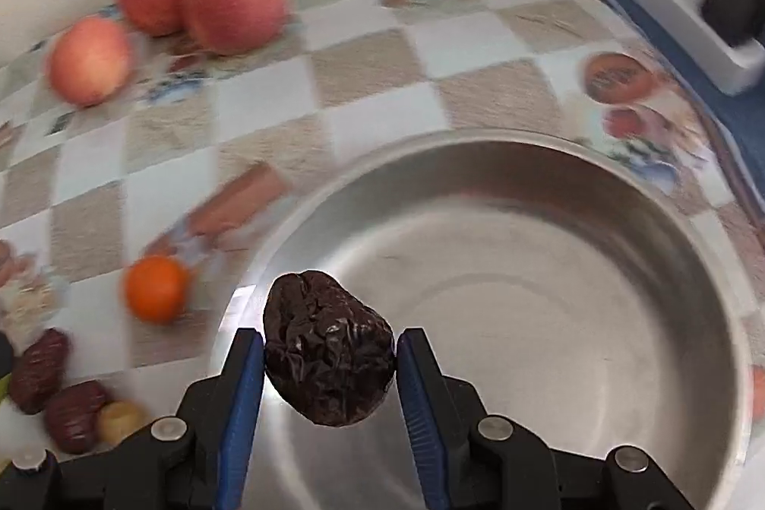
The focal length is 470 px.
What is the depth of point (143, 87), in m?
0.32
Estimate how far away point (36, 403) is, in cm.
20.5
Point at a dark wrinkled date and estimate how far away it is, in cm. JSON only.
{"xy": [327, 361], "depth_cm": 11.3}
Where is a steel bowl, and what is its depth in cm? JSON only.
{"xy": [555, 308], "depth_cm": 19.1}
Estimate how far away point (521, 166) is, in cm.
20.2
